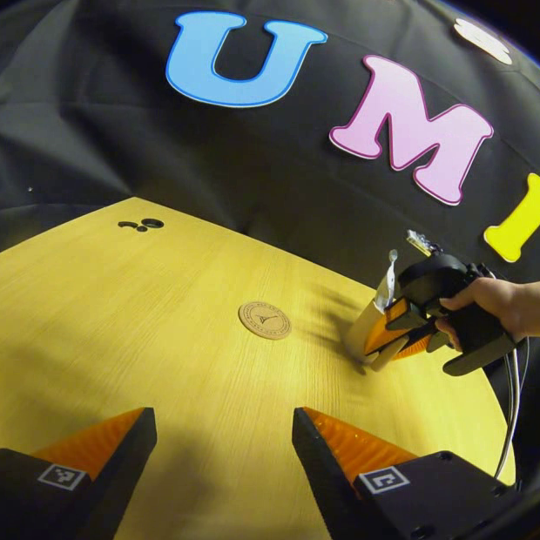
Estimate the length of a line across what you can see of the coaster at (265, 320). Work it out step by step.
Real size ≈ 8.9 cm
Edges: (239, 307), (289, 332)
Apparent size = √((289 - 239)² + (332 - 307)²) = 56 px
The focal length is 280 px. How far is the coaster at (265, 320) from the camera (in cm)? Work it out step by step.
Distance from the camera = focal length · real size / apparent size = 280 · 8.9 / 56 = 44.5 cm
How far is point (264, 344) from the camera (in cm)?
37.9
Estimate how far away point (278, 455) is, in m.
0.234
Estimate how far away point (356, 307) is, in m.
0.572
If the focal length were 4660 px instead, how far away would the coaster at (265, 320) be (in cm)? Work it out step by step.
Distance from the camera = focal length · real size / apparent size = 4660 · 8.9 / 56 = 740.6 cm
